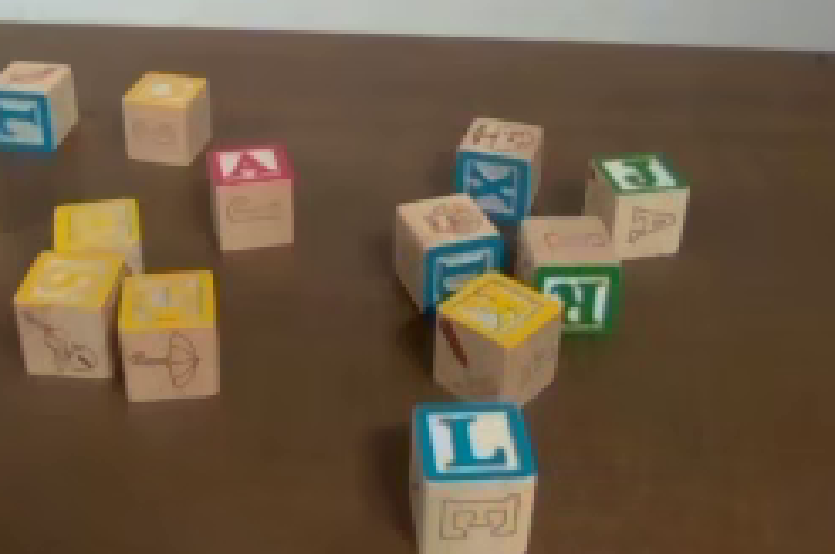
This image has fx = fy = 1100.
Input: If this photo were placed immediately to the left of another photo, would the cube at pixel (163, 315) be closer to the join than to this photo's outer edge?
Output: No.
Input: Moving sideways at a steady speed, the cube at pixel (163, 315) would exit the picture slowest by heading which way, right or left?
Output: Right.
